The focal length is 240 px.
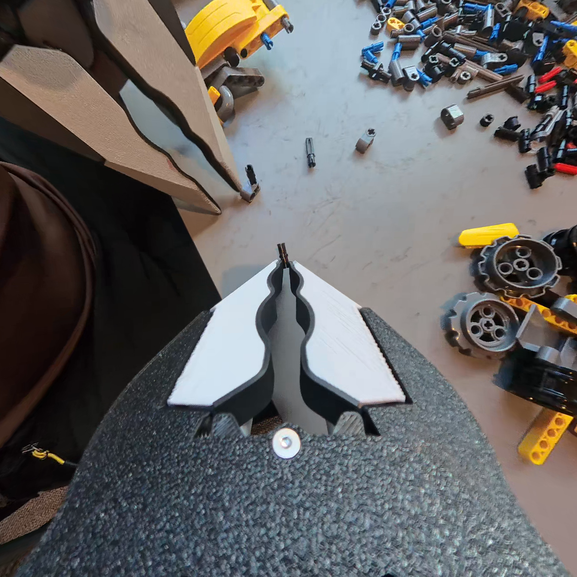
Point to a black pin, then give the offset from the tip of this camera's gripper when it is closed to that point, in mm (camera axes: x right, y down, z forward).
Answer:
(283, 251), offset (-2, -9, -2)

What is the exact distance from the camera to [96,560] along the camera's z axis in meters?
0.04

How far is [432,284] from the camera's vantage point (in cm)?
15.9

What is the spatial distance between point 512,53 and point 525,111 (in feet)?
0.14

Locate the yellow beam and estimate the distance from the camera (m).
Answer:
(544, 434), 0.136 m

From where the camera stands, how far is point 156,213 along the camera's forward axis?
39.7 centimetres

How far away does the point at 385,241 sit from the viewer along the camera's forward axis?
16.4 cm

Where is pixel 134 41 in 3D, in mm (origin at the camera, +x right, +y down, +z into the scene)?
(-68, -109, 107)

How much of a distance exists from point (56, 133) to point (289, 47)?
178mm

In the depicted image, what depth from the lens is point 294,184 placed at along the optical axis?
6.75 inches

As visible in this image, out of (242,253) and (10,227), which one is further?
(10,227)

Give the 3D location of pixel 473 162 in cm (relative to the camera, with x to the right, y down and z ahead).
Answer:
(13.1, -8.9, 17.2)

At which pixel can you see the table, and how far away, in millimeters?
[358, 218], 167 millimeters

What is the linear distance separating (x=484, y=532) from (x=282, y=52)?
10.71 inches

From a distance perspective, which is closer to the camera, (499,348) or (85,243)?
(499,348)

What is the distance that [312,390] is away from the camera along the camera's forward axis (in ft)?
0.23

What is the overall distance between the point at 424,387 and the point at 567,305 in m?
0.14

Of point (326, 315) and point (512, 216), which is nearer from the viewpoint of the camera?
point (326, 315)

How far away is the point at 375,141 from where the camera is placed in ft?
0.58

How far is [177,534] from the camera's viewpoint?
0.04 m
